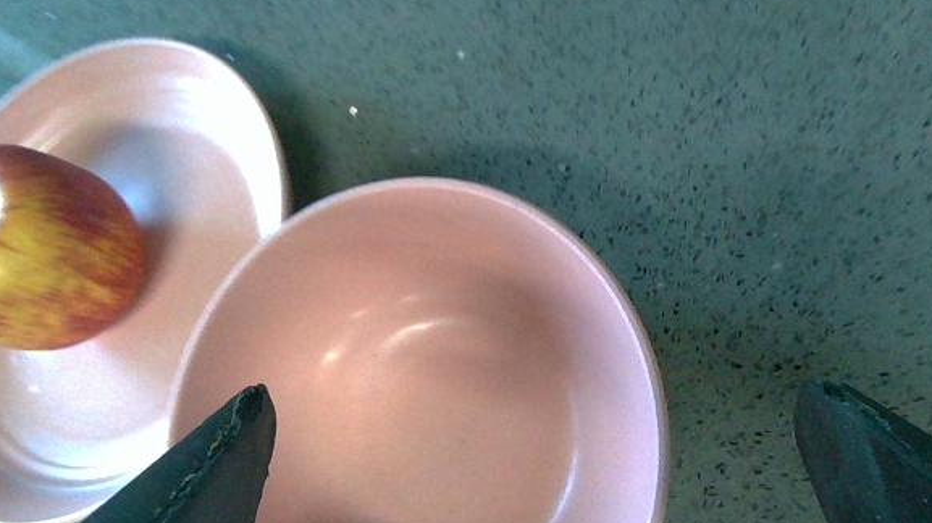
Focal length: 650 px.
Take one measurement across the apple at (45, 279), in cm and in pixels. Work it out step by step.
True span: about 7.0 cm
Opposite edges: (45, 154), (45, 349)
Span in the image = 349 - 154 = 195 px
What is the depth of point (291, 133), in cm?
26.7
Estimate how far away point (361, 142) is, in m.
0.254
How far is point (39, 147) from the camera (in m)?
0.293
